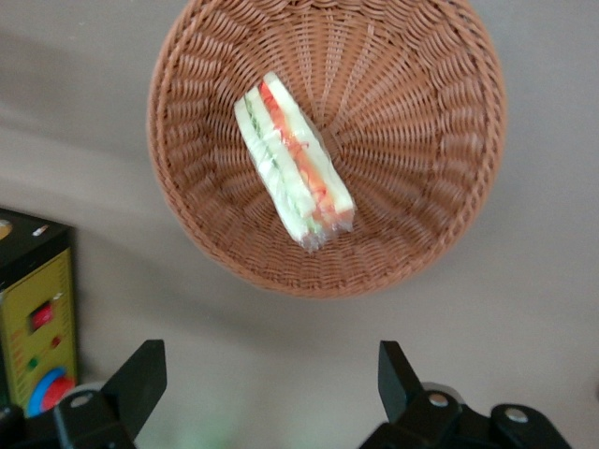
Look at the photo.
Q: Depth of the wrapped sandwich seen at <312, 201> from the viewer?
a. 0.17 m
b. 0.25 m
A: b. 0.25 m
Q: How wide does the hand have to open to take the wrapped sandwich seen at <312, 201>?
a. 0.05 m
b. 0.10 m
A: a. 0.05 m
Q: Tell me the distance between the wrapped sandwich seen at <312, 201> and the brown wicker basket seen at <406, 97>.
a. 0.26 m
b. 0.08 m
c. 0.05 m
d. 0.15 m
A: d. 0.15 m
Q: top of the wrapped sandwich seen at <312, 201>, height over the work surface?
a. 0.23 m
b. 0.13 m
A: b. 0.13 m
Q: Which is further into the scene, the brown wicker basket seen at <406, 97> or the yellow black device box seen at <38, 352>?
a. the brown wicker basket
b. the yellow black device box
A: b. the yellow black device box
